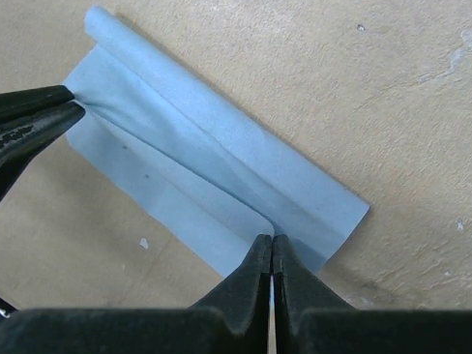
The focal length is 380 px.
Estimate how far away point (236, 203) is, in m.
0.16
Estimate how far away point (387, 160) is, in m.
0.14
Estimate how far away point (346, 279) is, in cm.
16.0
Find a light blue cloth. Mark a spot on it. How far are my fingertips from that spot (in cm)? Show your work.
Where the fingertips would meet: at (272, 242), depth ≈ 15.0 cm
Light blue cloth: at (190, 158), depth ≈ 16.4 cm
Forward = object depth − fingertip depth = 16.4 − 15.0 = 1.4 cm
Right of the fingertips ≈ -3.6 cm
Down from the fingertips ≈ -3.5 cm
Straight-line distance = √(forward² + right² + down²) = √(1.4² + (-3.6)² + (-3.5)²) = 5.2 cm
